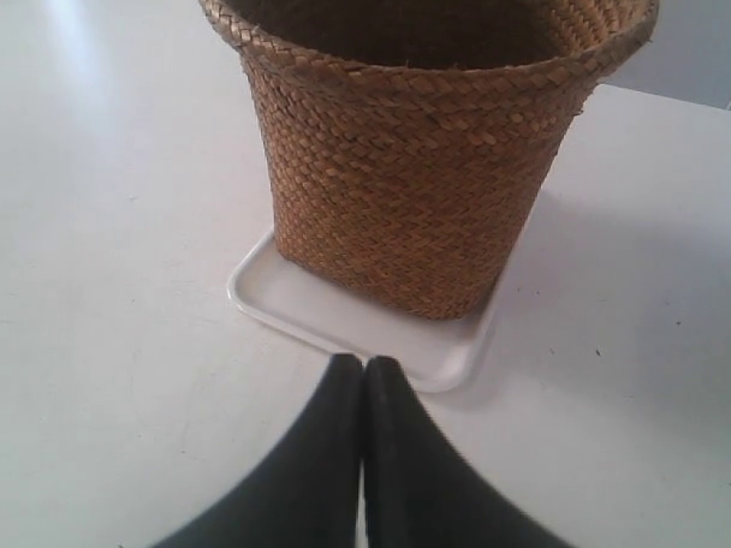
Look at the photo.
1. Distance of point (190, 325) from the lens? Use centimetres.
43.8 cm
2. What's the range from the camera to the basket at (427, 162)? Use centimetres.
30.4 cm
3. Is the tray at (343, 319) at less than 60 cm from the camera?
yes
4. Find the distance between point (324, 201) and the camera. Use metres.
0.364 m
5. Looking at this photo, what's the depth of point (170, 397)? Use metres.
0.399 m
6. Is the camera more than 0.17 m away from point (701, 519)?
yes
